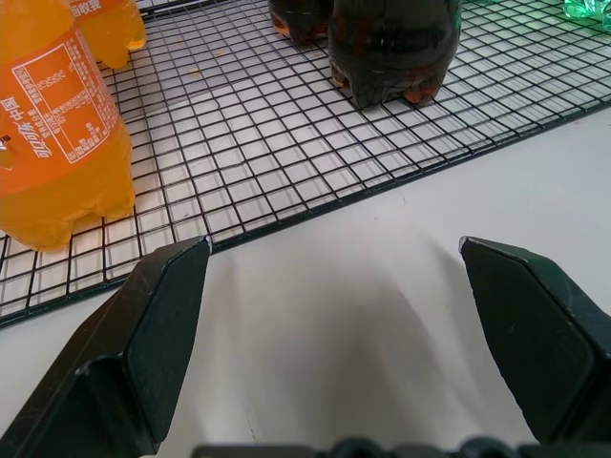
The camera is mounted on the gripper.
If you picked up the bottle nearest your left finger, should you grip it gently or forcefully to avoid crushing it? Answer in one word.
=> Gently
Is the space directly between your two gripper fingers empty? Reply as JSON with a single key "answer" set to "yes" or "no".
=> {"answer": "yes"}
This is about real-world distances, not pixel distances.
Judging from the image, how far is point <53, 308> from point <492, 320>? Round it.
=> I'd say 0.15 m.
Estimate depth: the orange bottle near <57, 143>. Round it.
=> Roughly 0.13 m.
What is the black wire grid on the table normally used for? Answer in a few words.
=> Holding or displaying items
